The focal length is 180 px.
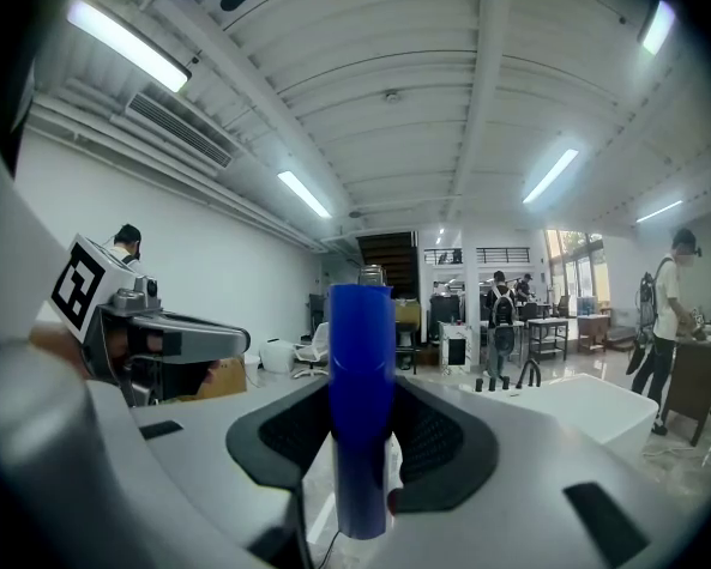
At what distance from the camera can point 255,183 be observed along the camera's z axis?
2.338m

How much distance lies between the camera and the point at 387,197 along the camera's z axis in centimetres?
285.2

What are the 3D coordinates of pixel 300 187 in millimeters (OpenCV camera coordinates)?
(-683, -1191, 2059)

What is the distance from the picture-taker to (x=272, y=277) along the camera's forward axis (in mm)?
3550

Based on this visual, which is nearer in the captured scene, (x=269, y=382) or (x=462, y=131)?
(x=462, y=131)

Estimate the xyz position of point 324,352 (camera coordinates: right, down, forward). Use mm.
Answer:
(-481, 1037, 2650)

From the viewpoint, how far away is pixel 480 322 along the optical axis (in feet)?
9.304

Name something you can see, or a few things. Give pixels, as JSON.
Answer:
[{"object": "bottle", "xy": [360, 405]}, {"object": "bathtub", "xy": [583, 409]}]

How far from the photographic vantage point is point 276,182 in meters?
2.374

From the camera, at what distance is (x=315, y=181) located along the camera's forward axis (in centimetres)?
242.8

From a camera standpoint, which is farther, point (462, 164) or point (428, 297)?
point (428, 297)

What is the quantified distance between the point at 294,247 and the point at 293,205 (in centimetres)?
134.2

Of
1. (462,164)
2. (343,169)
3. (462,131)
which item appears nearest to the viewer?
(462,131)

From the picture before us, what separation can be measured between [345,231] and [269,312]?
2.420 m

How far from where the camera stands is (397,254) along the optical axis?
4.453 meters

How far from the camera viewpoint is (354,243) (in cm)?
464.3

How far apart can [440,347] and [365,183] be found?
2.948 m

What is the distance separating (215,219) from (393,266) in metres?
4.009
